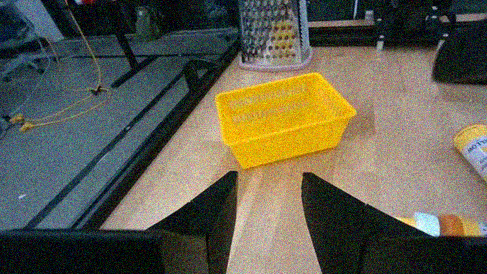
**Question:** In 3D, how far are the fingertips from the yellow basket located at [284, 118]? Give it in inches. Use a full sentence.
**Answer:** The gap from the gripper tips to the yellow basket located at [284, 118] is around 10.8 inches.

